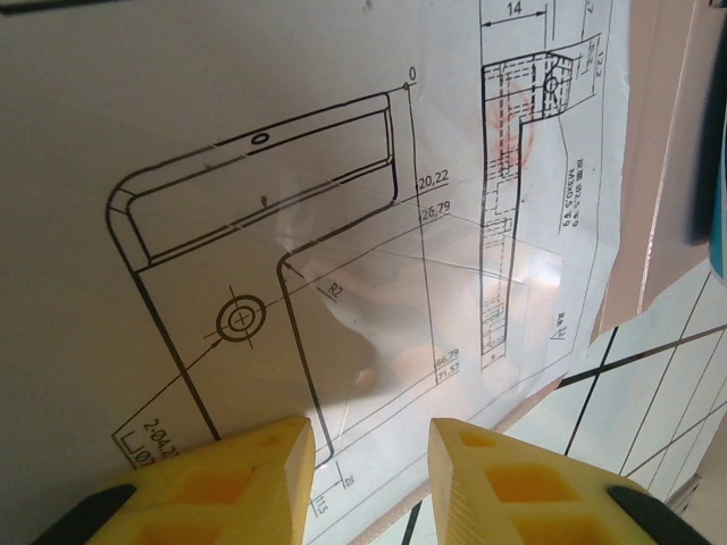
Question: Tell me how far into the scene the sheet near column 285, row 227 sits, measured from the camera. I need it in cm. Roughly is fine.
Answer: Approx. 7 cm

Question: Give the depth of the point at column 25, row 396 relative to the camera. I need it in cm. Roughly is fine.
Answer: Approx. 6 cm

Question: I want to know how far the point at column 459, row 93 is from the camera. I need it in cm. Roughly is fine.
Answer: Approx. 8 cm

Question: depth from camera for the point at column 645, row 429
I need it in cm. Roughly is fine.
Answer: Approx. 27 cm

